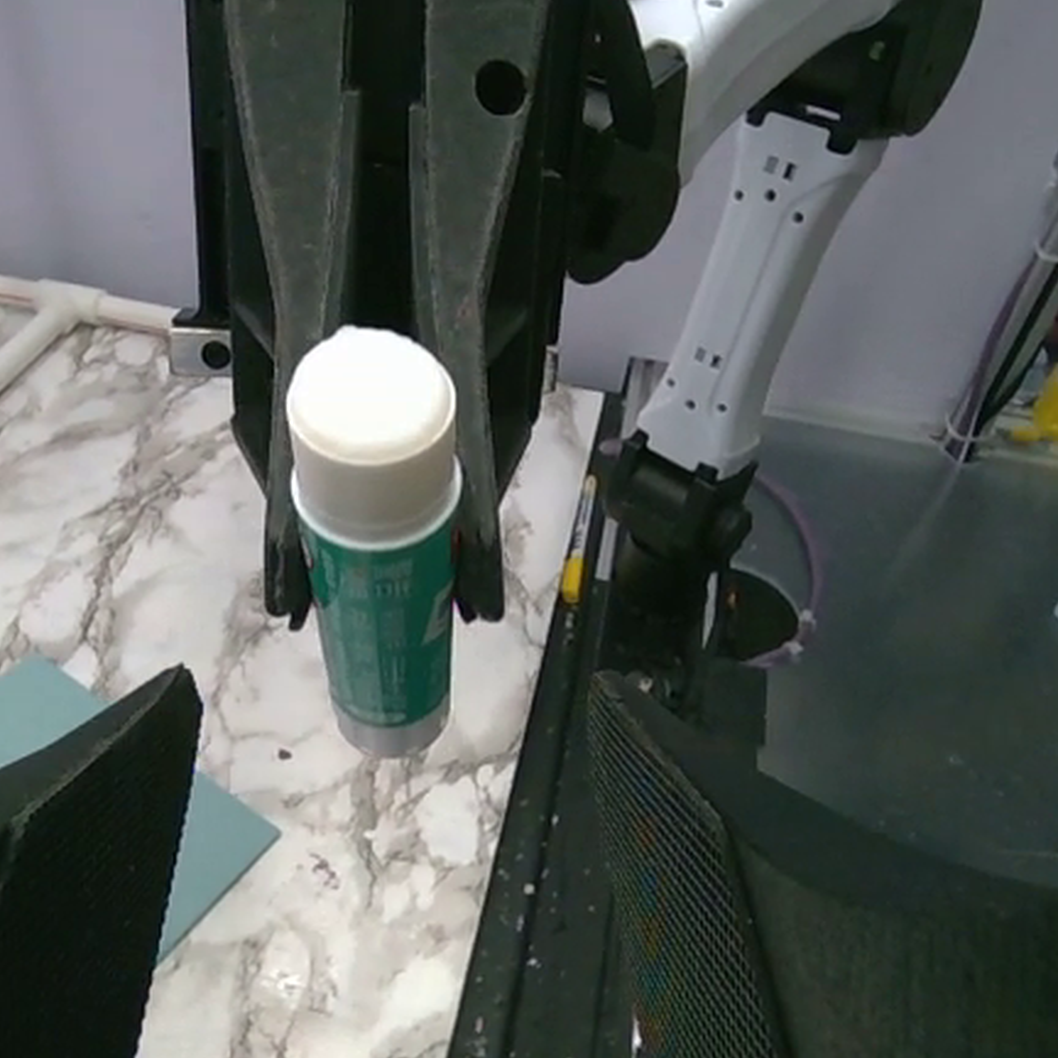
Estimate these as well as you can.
Would you say the glue stick is wider than 1.2 inches? Yes or no? -> no
